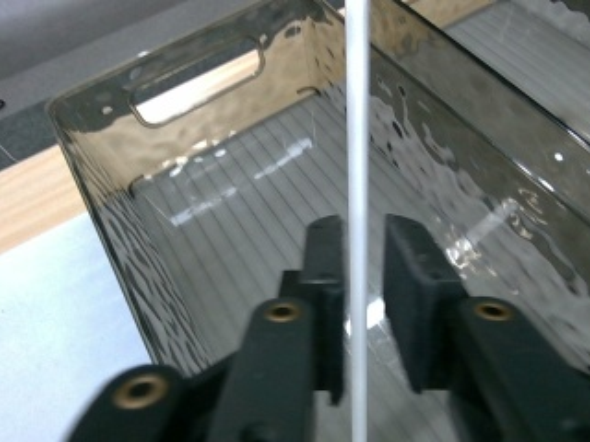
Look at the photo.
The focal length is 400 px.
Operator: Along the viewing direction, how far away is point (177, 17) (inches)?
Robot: 58.9 inches
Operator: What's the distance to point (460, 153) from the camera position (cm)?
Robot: 18.0 centimeters
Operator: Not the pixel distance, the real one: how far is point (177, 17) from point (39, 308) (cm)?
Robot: 151.8 centimeters
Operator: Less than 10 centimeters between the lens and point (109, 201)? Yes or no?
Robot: No
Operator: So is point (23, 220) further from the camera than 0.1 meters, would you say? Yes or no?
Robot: Yes
